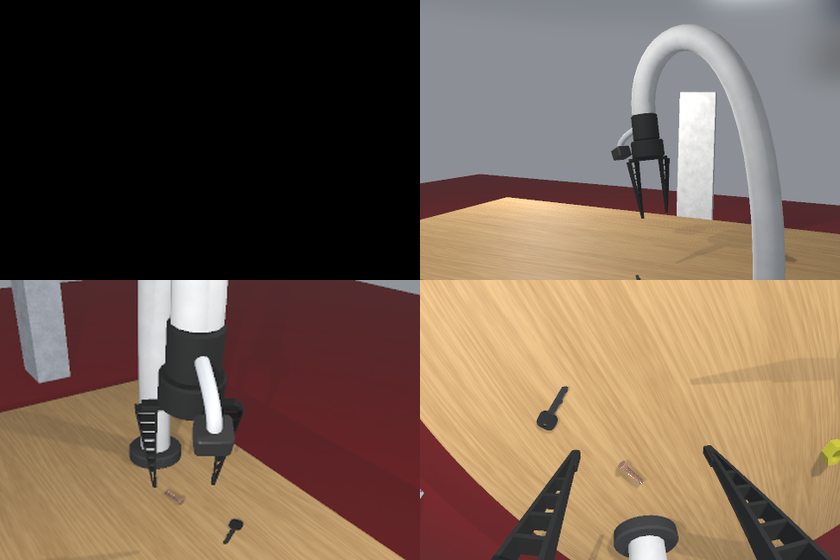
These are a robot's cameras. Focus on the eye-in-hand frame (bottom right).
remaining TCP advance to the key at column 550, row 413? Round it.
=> About 11 cm along the axis.
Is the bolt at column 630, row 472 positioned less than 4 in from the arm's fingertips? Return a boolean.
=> false
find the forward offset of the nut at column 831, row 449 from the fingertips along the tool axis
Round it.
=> It's 12 cm.
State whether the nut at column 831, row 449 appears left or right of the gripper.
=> Right, judging by the image.
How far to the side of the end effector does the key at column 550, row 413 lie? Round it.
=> Looks like 8 cm to the left.
